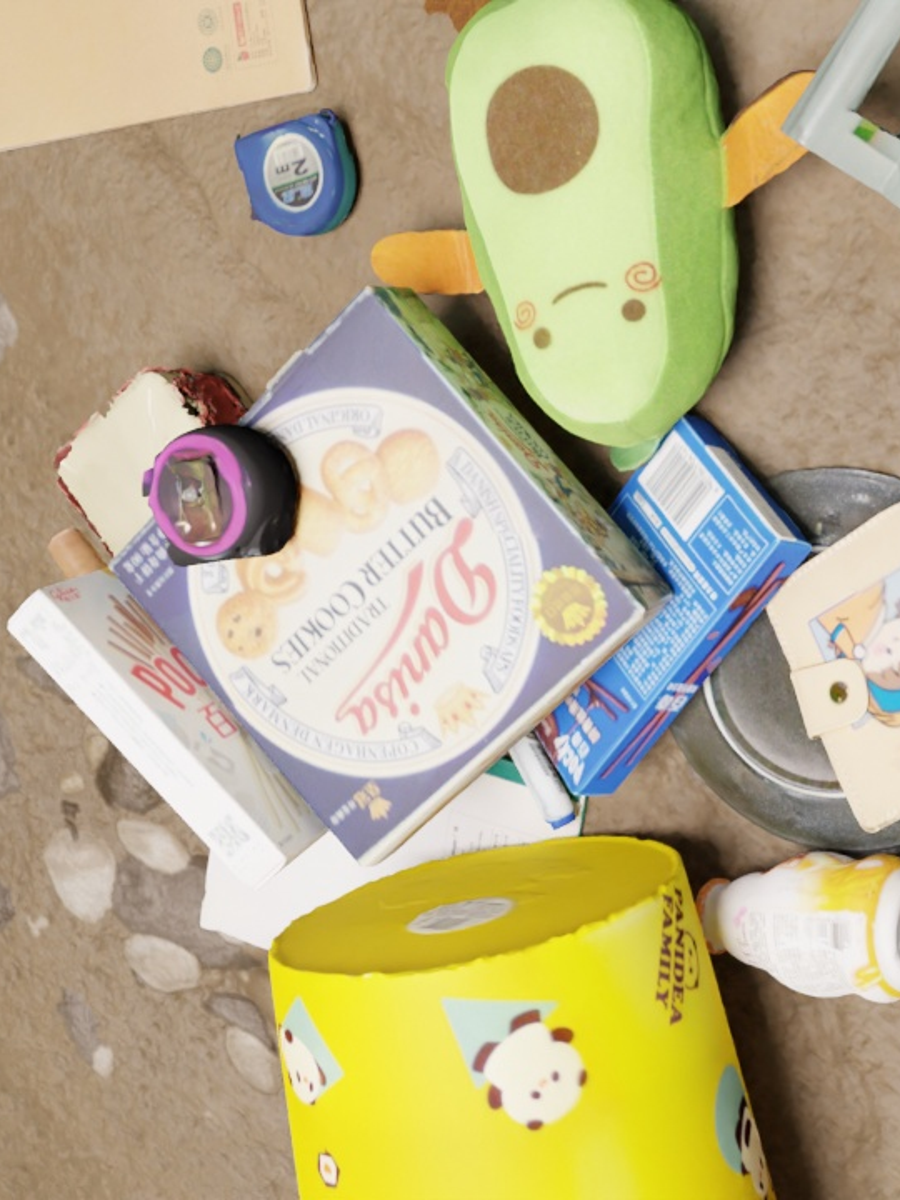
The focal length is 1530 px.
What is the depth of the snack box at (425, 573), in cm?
66.5
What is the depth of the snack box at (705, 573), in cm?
68.3
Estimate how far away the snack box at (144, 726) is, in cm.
68.2
